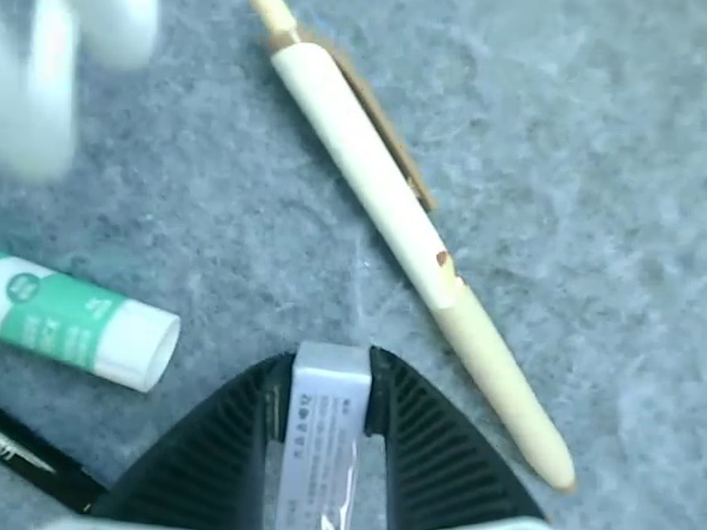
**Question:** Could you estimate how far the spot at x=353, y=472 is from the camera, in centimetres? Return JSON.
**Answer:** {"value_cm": 11.8}

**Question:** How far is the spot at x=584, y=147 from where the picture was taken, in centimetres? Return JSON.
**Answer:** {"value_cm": 12.4}

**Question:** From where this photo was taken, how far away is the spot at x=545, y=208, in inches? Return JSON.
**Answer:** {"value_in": 5.1}

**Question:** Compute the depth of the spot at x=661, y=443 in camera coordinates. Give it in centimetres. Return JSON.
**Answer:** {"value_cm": 14.4}

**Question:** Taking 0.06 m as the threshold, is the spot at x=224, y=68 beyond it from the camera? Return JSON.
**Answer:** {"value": true}

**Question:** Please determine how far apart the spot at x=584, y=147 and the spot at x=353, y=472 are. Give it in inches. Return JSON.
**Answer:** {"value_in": 3.5}

